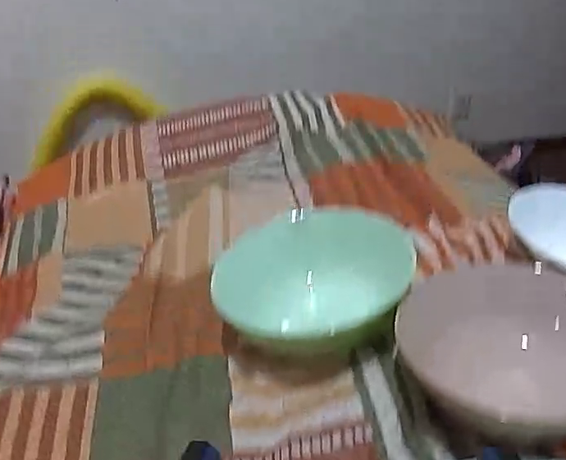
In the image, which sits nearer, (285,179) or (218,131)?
(285,179)

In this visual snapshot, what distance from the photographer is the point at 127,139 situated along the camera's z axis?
2.465 ft

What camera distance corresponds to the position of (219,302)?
12.89 inches

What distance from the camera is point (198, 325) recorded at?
1.269 feet

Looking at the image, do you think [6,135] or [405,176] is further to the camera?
[6,135]

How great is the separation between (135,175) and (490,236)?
19.13 inches

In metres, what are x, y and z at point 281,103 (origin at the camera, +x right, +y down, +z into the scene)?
(-0.005, -0.198, 0.776)

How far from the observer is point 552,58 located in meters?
1.795

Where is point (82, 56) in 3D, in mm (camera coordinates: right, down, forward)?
(-563, -498, 1275)

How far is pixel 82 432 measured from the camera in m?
0.313

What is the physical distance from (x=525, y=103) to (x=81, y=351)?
1.983m

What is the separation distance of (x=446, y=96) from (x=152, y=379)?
166.3 centimetres

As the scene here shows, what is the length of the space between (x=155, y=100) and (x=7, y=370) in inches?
45.66

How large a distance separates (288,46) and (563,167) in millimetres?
1285

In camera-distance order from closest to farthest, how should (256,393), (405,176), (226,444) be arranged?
1. (226,444)
2. (256,393)
3. (405,176)

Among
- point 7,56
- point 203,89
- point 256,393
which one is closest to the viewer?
point 256,393

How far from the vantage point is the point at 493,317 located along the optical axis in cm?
31.1

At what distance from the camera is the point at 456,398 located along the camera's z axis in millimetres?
222

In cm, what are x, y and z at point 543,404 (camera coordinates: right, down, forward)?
(15.7, 10.2, 26.3)

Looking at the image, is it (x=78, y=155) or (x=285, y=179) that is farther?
(x=78, y=155)

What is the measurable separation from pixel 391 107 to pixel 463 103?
3.685ft

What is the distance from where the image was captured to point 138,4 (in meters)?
1.262

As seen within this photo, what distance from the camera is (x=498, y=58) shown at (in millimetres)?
1719
